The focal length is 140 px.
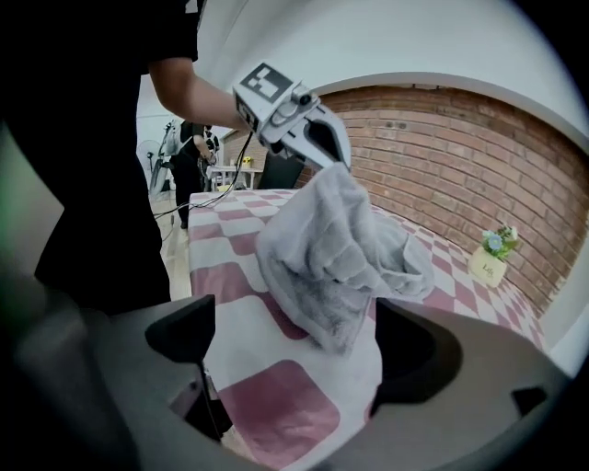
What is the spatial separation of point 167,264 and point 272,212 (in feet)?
4.398

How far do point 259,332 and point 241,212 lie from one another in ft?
1.010

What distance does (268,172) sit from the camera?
46.72 inches

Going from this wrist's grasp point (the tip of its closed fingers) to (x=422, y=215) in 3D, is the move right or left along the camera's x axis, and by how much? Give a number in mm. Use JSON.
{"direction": "right", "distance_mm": 608}

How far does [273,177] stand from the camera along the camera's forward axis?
3.708ft

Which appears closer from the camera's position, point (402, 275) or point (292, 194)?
point (402, 275)

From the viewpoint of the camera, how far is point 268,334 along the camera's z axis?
0.359ft

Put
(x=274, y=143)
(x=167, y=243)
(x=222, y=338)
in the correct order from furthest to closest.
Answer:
1. (x=167, y=243)
2. (x=274, y=143)
3. (x=222, y=338)

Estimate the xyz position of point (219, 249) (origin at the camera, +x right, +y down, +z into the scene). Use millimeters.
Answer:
(-121, 28, 206)

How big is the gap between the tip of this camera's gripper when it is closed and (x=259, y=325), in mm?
45

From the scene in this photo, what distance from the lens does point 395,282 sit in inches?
5.69

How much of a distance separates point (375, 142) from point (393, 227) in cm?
66.4

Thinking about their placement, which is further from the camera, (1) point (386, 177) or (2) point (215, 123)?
(1) point (386, 177)

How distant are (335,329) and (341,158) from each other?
209 millimetres

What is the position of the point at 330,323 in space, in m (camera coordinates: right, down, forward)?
(0.035, 0.089, 0.120)

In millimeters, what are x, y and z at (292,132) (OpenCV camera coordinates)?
(-4, -140, 168)

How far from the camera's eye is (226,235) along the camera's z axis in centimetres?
24.3

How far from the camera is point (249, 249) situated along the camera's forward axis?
8.60 inches

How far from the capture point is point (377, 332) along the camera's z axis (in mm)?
85

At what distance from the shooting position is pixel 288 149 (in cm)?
18.2

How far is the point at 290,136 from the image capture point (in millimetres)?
169

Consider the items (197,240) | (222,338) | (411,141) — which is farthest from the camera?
(411,141)

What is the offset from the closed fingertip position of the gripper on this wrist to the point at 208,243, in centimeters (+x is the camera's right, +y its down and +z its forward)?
(-14.1, -3.5, 10.8)

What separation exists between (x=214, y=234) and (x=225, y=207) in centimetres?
15.4

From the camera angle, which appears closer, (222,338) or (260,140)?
(222,338)

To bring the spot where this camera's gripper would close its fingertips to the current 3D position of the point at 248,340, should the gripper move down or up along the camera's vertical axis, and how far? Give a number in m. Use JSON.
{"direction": "down", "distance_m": 0.042}

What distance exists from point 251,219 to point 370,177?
699 millimetres
